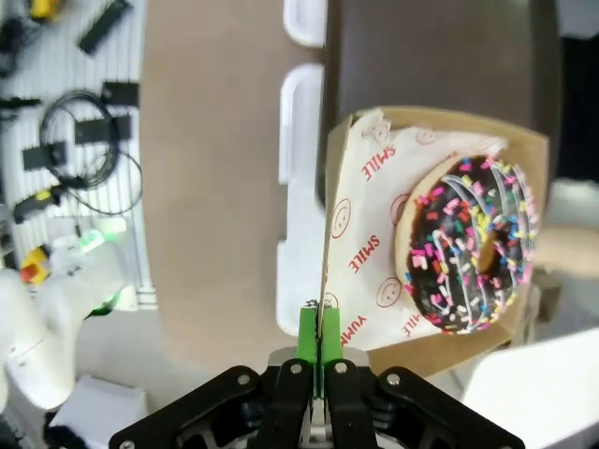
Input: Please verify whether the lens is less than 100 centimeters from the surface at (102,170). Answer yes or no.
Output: yes
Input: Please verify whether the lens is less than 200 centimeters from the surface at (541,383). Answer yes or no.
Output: yes
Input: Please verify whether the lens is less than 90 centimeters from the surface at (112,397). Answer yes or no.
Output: no
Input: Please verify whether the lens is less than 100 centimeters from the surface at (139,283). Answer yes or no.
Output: yes
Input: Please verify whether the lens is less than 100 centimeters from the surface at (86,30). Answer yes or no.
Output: yes
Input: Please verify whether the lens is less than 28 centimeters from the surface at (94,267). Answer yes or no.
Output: no
